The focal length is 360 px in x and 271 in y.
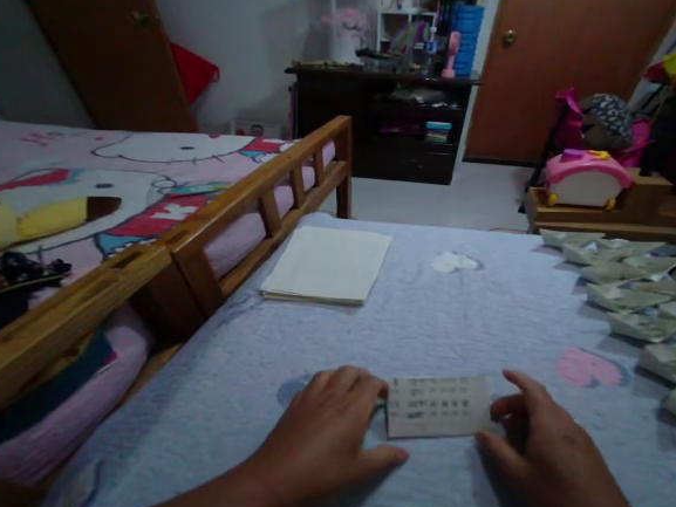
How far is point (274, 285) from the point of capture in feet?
1.65

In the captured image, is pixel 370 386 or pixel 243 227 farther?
pixel 243 227

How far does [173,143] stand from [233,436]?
123.5 centimetres

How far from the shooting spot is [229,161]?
112.3 cm

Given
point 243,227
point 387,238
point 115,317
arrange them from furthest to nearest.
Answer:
point 243,227 → point 387,238 → point 115,317

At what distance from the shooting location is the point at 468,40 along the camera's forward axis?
5.084ft

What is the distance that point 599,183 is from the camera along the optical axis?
1.02 metres

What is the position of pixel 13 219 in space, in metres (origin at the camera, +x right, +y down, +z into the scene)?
(-0.592, -0.086, 0.767)

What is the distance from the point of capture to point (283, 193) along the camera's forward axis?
81.3cm

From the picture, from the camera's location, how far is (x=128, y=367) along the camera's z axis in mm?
468

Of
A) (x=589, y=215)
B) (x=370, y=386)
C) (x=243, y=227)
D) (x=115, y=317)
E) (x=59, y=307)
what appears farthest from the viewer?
(x=589, y=215)

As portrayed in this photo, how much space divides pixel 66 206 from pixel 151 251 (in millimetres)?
503

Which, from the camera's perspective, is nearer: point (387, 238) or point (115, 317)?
point (115, 317)

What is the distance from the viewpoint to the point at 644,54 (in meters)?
1.77

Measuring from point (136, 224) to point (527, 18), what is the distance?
228.0 cm

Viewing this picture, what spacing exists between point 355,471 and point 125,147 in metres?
1.39

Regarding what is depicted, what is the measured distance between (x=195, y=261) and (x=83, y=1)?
8.989 ft

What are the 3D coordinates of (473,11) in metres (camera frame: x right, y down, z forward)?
(0.602, -1.432, 1.494)

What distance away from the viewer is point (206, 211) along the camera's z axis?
22.40 inches

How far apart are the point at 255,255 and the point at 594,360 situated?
23.14 inches

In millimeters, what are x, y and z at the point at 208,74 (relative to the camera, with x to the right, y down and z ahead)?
(-790, -1495, 2361)

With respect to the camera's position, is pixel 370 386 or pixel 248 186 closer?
pixel 370 386

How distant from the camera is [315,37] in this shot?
186.8 cm
